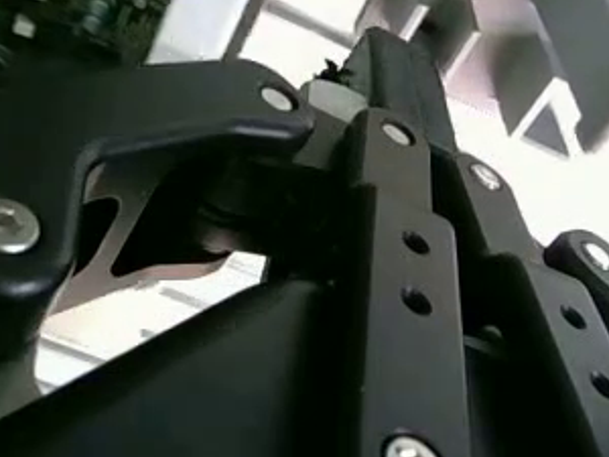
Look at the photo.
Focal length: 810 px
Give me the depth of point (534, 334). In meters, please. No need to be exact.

0.09m

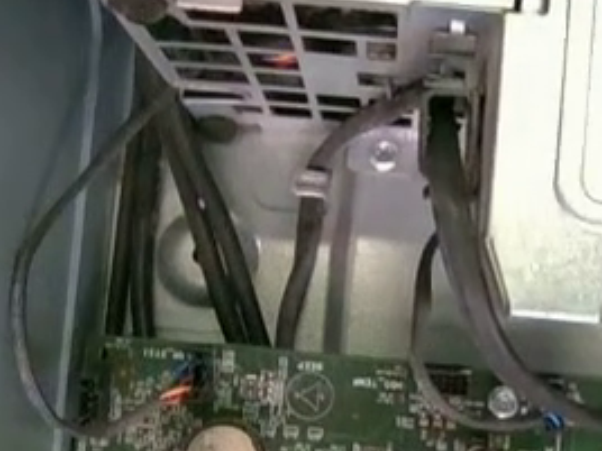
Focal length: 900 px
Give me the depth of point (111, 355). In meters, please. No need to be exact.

0.24m

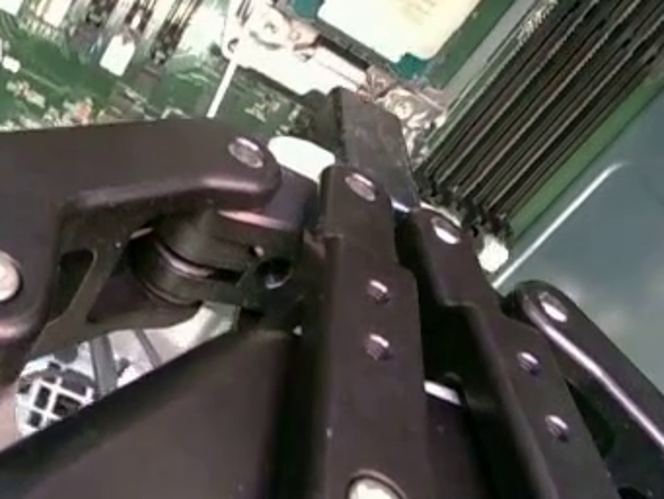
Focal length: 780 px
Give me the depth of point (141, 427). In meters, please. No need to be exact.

0.07m

